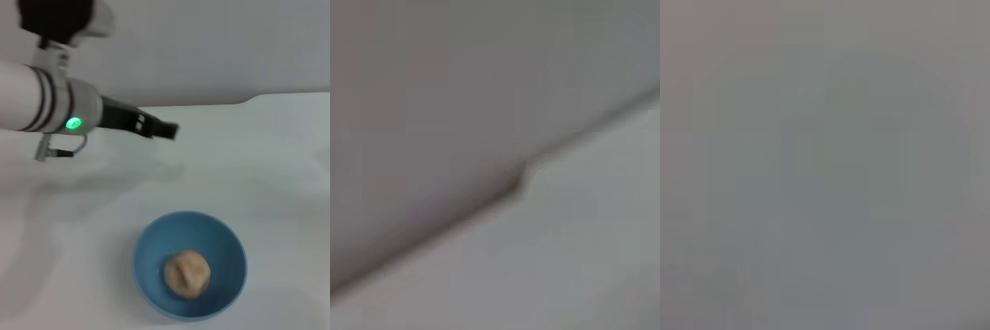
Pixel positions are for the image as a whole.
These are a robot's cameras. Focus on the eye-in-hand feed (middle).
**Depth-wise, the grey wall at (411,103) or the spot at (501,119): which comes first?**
the grey wall at (411,103)

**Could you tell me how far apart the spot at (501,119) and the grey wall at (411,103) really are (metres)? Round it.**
approximately 0.12 metres

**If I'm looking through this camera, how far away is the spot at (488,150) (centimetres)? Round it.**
approximately 45 centimetres

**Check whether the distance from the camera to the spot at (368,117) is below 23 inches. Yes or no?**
yes

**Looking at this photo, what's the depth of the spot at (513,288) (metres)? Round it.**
approximately 0.39 metres

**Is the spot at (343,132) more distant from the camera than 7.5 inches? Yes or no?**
yes

